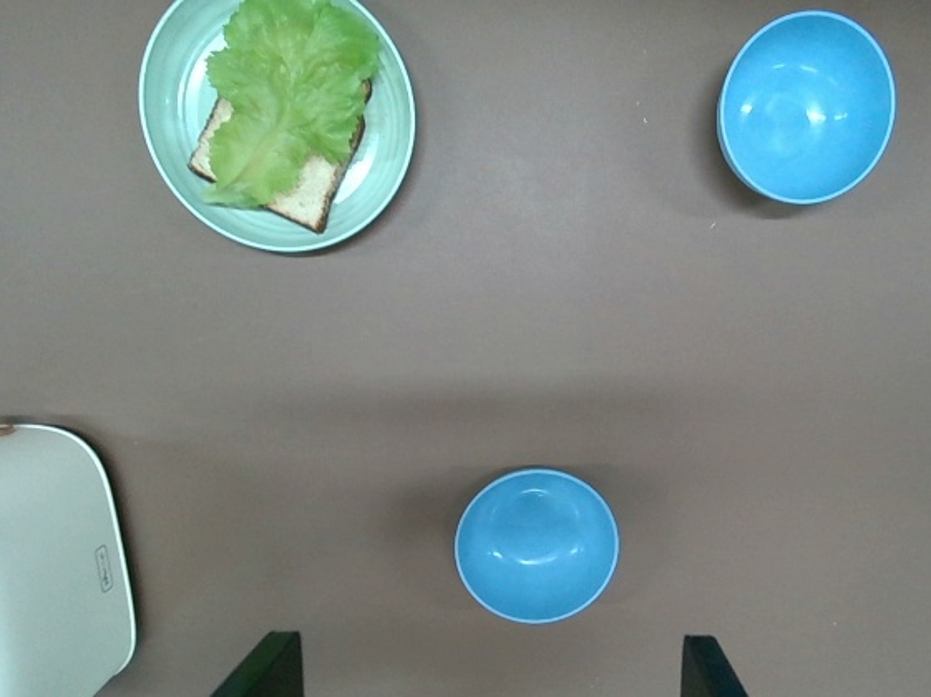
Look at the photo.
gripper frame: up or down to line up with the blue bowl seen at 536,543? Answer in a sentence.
In the gripper's own frame, pointing straight at the blue bowl seen at 536,543 requires the gripper to move down.
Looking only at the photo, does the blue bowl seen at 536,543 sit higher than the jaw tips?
Yes.
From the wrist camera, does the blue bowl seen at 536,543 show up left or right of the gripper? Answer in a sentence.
Relative to the gripper, the blue bowl seen at 536,543 is on the right.
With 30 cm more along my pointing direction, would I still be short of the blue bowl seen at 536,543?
yes
